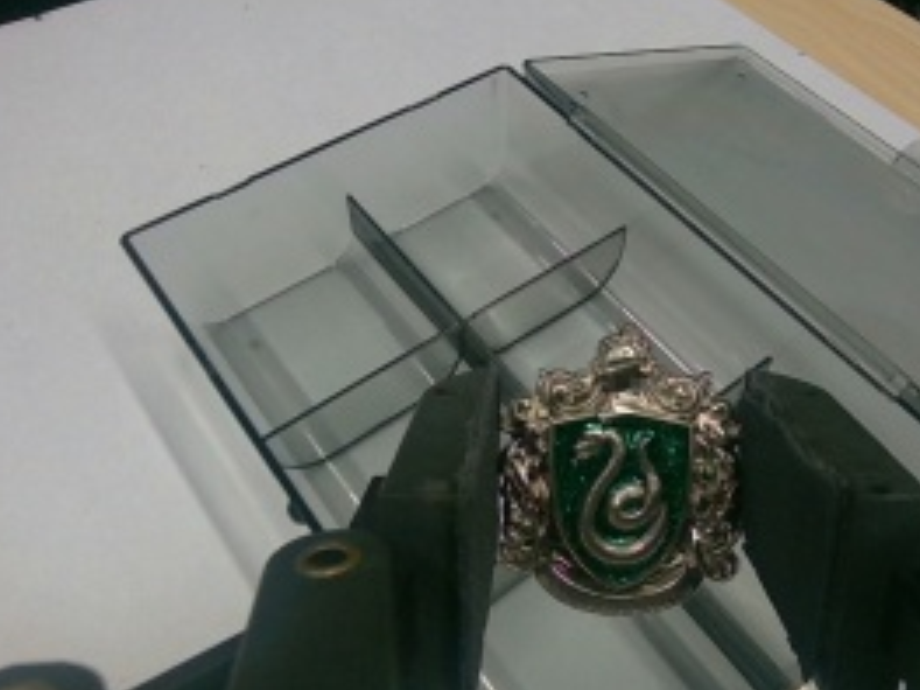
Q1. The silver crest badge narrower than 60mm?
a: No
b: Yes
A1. b

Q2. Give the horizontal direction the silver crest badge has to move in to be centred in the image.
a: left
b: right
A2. a

